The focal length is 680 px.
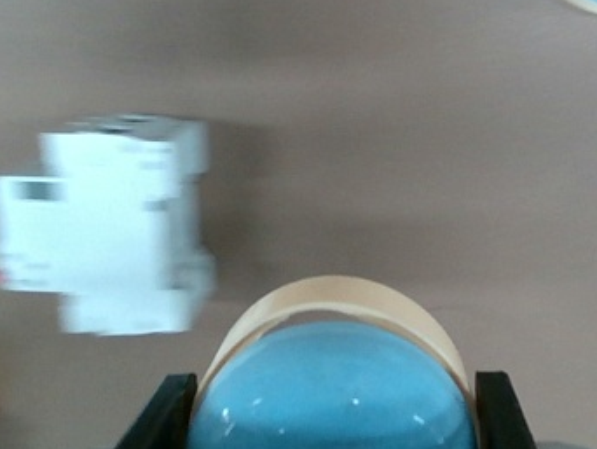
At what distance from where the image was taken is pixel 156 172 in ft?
0.785

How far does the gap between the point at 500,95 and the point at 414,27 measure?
4.1cm

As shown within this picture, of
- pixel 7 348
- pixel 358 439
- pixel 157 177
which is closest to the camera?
pixel 358 439

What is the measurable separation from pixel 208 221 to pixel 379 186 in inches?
2.80

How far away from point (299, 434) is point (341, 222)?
154 mm

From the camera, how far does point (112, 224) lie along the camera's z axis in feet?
0.816

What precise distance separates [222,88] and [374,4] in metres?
0.066

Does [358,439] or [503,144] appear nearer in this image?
[358,439]

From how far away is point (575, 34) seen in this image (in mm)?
231

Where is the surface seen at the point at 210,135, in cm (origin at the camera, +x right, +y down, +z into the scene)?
(-3.4, -3.5, 26.8)

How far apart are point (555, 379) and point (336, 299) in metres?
0.174

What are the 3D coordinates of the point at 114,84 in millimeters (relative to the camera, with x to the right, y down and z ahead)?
(-71, -55, 267)

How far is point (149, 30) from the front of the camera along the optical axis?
257 millimetres

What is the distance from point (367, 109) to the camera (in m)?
0.253

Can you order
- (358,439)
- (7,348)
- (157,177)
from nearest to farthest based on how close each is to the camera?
(358,439) < (157,177) < (7,348)

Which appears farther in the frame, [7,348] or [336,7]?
[7,348]

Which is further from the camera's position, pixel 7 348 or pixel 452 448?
pixel 7 348

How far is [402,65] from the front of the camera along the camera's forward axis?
0.245 m

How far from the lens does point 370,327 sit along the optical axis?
0.136m

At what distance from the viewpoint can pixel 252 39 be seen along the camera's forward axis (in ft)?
0.826

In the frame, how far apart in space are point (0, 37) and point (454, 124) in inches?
7.00

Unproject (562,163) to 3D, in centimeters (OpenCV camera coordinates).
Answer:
(10.1, -2.3, 24.8)

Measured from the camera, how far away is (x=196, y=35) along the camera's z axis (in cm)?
25.5
